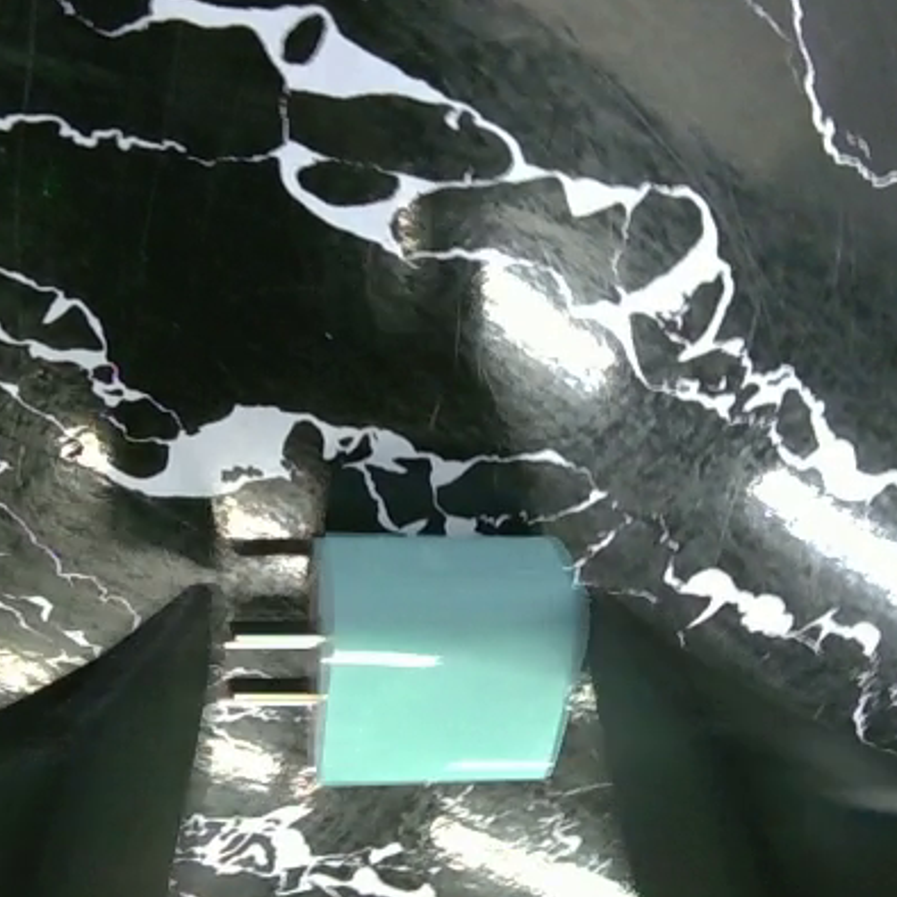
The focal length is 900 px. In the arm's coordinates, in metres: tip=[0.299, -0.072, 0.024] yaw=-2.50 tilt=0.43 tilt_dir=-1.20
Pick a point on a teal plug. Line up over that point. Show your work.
Teal plug: at (445, 663)
Going straight down, the gripper lands at: (396, 610)
Gap right in the picture ~ 0.007 m
Gap up in the picture ~ -0.004 m
Picture right, in the arm's axes = (cos(yaw), sin(yaw)) = (cos(-2.50), sin(-2.50)) = (-0.801, -0.598)
Picture up, in the arm's axes = (-sin(yaw), cos(yaw)) = (0.598, -0.801)
Move = gap right * picture right + gap up * picture up = 0.007 * (-0.801, -0.598) + (-0.004) * (0.598, -0.801) = (-0.008, -0.001) m
Goal = tip + move = (0.299, -0.072) + (-0.008, -0.001) = (0.291, -0.073) m
Length of the move = sqrt((-0.008)**2 + (-0.001)**2) = 0.008 m
Lined up before the move (within 0.02 m)? 0.008 < 0.02, so yes
